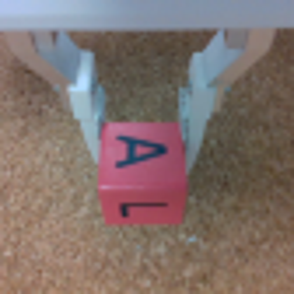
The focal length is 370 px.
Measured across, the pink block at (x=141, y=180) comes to 1.4 inches.
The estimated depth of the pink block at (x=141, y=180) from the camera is 6.1 inches.
